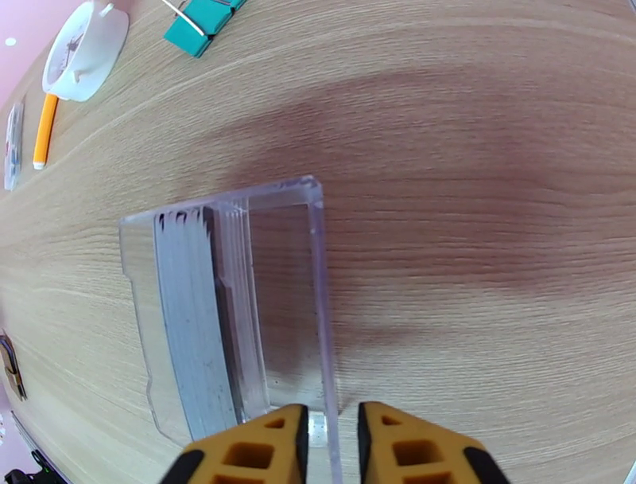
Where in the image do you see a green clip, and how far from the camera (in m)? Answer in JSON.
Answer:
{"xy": [202, 15], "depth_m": 0.139}

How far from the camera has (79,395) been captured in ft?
0.77

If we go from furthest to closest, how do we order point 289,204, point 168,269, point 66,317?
point 66,317 > point 289,204 > point 168,269

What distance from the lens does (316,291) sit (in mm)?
144

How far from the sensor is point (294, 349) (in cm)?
15.1

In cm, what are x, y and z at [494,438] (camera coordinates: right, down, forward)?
(7.9, 9.0, 12.5)

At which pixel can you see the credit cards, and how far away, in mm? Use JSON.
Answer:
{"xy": [191, 318], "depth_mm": 91}

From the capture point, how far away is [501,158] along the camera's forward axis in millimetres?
118

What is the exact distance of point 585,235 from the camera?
10.8 cm

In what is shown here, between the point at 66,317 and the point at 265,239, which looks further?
the point at 66,317

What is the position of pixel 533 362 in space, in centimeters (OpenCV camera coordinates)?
(8.9, 4.9, 11.9)

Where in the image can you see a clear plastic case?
[318, 239]

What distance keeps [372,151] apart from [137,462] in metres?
0.31

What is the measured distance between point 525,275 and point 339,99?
4.28 inches

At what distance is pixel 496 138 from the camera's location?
0.12 m

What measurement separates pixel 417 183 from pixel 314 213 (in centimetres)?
4.5

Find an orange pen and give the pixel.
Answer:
[44,132]

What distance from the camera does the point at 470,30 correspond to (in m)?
0.12

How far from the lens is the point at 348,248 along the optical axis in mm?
140

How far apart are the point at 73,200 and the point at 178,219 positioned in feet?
0.67

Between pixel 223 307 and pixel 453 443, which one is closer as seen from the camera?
pixel 453 443
